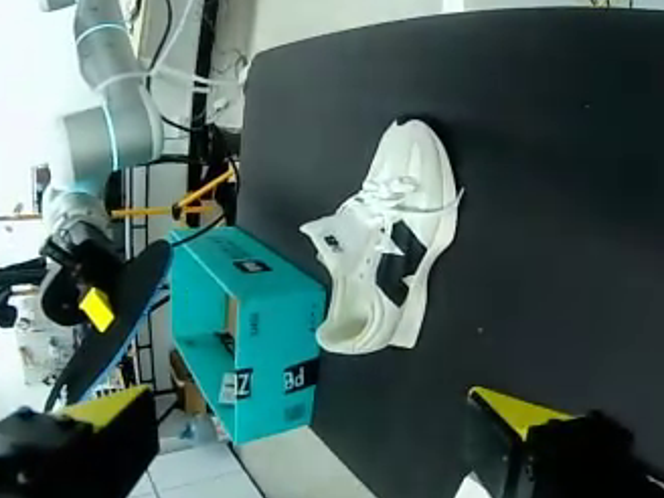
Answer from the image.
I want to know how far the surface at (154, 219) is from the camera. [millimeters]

3253 millimeters

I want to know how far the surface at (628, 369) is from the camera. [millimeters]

308 millimeters

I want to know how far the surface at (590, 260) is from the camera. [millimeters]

341 millimeters

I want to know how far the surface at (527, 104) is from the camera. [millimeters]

379 millimeters

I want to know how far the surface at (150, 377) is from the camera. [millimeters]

3560 millimeters

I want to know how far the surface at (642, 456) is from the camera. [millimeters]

285 millimeters

